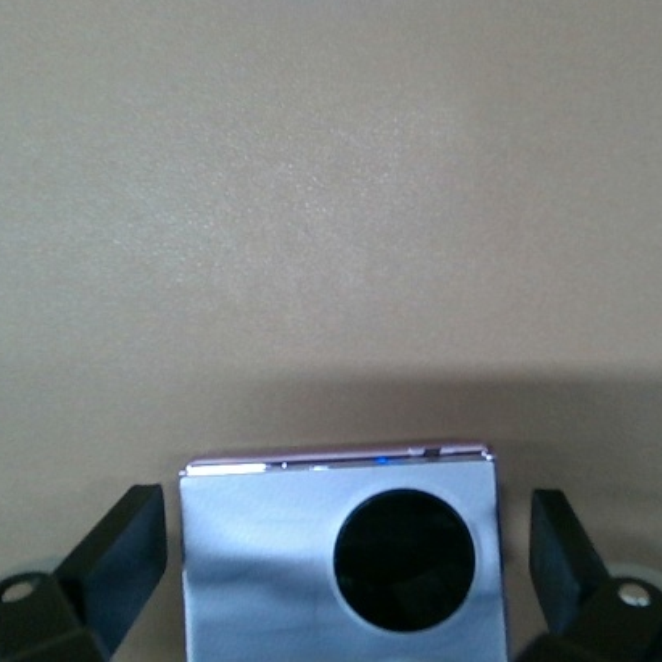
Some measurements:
Is the phone @ x=347, y=553 less than 4 centimeters away from the gripper tips or not? Yes
